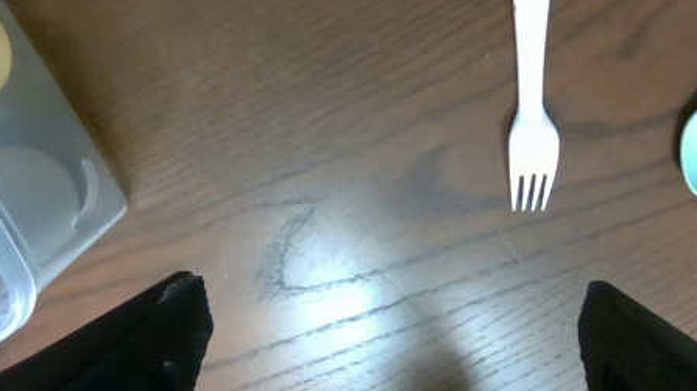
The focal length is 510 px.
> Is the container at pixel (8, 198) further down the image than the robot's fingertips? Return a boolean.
false
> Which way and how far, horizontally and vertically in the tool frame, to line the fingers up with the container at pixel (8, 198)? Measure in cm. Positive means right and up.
[-14.0, -2.8]
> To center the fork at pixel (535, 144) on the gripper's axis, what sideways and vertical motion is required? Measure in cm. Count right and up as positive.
[7.4, -4.0]
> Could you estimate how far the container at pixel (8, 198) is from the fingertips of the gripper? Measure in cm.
16.6
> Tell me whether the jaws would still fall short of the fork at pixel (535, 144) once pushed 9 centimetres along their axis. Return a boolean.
true
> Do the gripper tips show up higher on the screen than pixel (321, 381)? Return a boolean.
true
